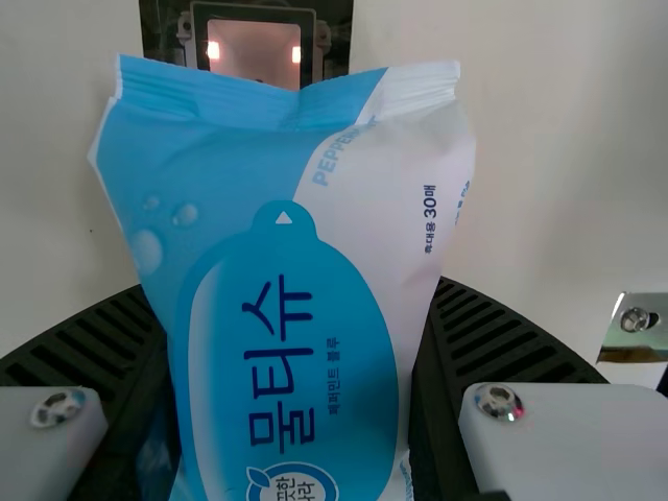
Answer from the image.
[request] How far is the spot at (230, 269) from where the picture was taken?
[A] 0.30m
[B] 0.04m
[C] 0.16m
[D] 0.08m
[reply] [D]
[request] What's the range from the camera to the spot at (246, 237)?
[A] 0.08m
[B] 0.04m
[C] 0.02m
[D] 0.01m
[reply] [A]
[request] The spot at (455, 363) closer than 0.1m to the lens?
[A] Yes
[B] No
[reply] [A]
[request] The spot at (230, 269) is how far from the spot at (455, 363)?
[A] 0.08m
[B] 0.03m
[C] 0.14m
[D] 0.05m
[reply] [D]
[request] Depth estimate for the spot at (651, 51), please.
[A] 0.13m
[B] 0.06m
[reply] [A]
